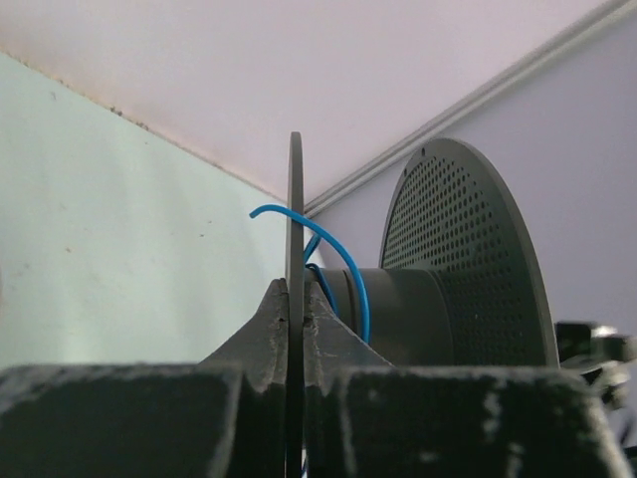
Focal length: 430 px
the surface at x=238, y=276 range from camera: 24.9 in
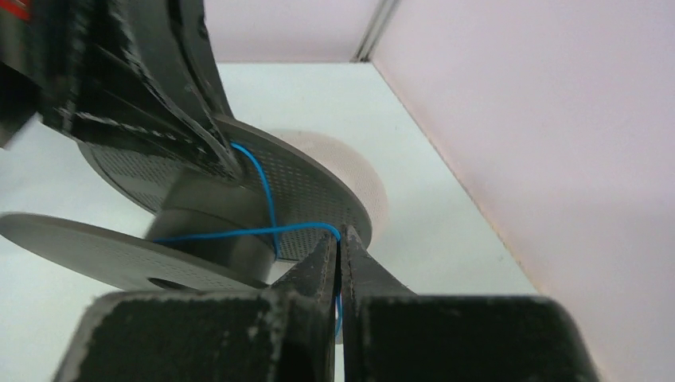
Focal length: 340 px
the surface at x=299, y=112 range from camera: 24.6 in
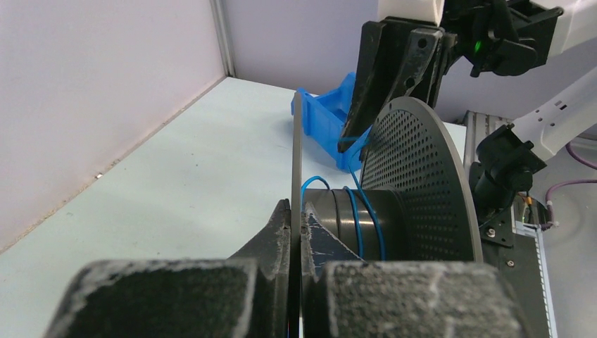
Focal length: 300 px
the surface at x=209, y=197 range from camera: 23.5 in
